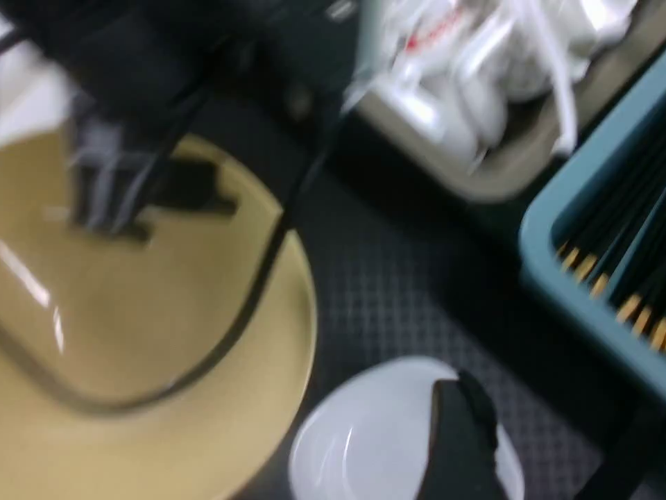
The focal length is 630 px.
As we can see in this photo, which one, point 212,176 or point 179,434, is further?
point 179,434

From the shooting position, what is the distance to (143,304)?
404mm

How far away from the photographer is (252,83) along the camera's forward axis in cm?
44.4

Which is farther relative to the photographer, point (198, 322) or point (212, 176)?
point (198, 322)

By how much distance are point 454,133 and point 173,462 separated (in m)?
0.246

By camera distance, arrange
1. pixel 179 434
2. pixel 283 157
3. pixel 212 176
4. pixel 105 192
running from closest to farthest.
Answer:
1. pixel 105 192
2. pixel 212 176
3. pixel 179 434
4. pixel 283 157

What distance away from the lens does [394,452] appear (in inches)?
15.58

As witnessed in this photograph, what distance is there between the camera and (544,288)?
0.319m

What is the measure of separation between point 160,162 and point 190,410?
0.188 m

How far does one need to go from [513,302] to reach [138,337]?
24.6 cm

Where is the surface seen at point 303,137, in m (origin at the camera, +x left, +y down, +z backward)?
(0.020, -0.078, -0.438)

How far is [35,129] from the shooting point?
0.340m

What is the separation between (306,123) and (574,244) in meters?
0.199

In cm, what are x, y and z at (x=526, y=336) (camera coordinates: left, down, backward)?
(-12.9, 5.8, -41.8)

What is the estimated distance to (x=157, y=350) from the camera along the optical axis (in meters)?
0.399

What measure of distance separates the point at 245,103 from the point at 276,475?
9.79 inches

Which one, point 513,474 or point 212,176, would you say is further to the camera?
point 513,474

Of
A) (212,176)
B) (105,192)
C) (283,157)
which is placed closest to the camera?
(105,192)

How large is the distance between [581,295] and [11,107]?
308 millimetres

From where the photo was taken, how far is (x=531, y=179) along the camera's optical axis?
35.0 cm

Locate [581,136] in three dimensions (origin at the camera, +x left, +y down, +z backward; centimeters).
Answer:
(-14.2, -6.5, -35.8)

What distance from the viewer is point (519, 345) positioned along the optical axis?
0.417 metres

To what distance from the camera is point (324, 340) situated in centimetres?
41.1
